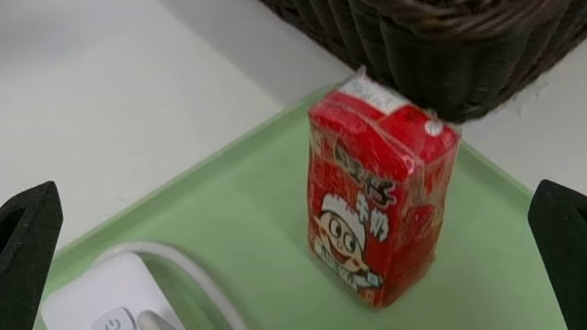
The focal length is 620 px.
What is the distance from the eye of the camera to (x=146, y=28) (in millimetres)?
414

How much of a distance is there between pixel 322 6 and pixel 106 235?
163 millimetres

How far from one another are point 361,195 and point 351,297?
0.067m

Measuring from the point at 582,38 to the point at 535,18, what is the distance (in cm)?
13.6

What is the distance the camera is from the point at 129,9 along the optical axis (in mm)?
430

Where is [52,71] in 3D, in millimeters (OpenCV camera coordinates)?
(-157, -60, 394)

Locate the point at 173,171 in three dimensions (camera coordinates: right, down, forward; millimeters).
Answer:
(-66, 4, 333)

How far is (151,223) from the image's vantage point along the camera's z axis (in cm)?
30.7

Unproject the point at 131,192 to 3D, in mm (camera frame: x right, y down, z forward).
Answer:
(-88, 15, 325)

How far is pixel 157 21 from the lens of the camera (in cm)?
41.7

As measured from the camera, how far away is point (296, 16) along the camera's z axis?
15.16 inches

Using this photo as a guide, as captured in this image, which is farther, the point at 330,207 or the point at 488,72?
the point at 488,72

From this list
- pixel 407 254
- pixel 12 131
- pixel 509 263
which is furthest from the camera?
pixel 12 131

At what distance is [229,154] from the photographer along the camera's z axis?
0.330m

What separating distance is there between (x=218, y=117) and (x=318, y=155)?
0.132m

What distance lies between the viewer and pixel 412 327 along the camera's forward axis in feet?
0.863

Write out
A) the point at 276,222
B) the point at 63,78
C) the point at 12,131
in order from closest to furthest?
the point at 276,222 < the point at 12,131 < the point at 63,78

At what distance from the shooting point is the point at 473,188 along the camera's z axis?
1.007 feet

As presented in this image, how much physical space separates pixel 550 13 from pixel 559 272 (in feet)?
0.526

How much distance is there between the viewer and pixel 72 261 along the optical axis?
29.2 centimetres

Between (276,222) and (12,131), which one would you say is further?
(12,131)

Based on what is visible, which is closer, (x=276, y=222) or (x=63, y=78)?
(x=276, y=222)

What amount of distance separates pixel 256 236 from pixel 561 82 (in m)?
0.188
